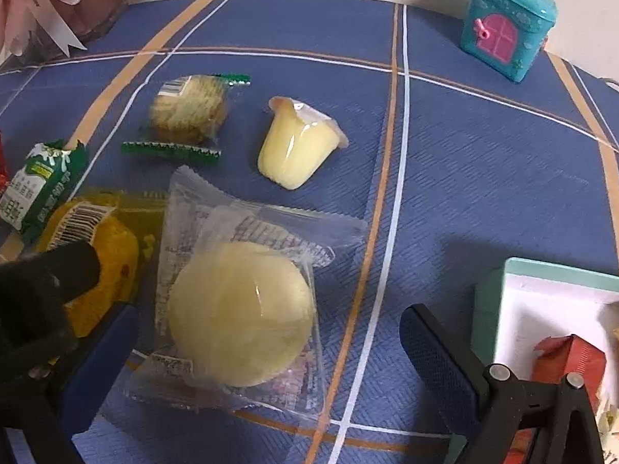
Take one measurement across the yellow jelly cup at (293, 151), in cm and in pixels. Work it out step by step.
Physical size ≈ 4.1 cm
Edge pixels: (277, 184), (315, 109)
Apparent size = √((315 − 277)² + (184 − 109)²) = 84 px
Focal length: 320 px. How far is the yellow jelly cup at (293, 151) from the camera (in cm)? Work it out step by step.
Distance = focal length × physical size ÷ apparent size = 320 × 4.1 ÷ 84 = 15.6 cm
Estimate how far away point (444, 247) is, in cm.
13.7
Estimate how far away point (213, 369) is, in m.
0.096
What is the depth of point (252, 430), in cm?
11.0
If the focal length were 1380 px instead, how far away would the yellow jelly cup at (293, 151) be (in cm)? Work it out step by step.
Distance = focal length × physical size ÷ apparent size = 1380 × 4.1 ÷ 84 = 67.4 cm
